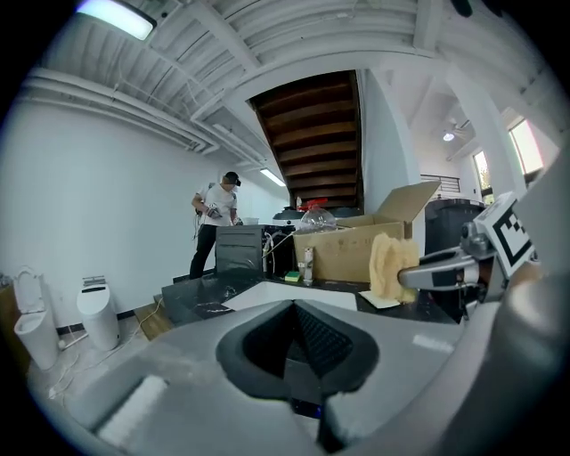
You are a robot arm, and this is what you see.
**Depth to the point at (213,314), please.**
It's 13 inches away.

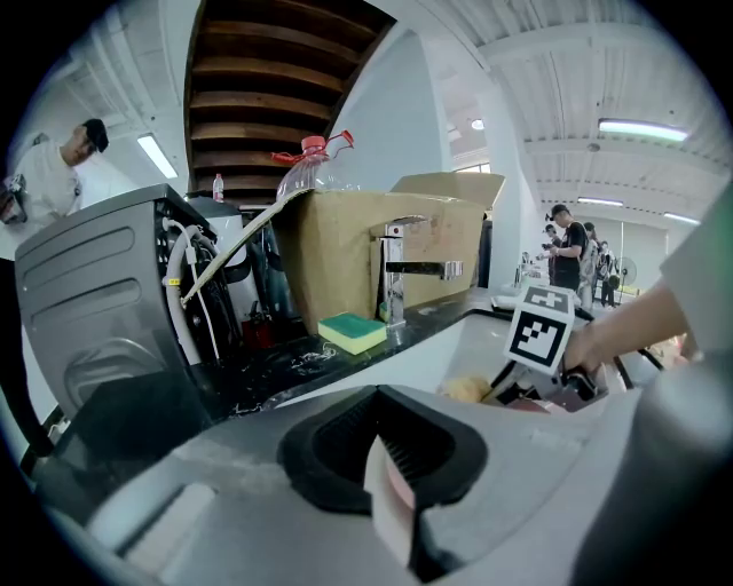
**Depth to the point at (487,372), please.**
It's 12 inches away.

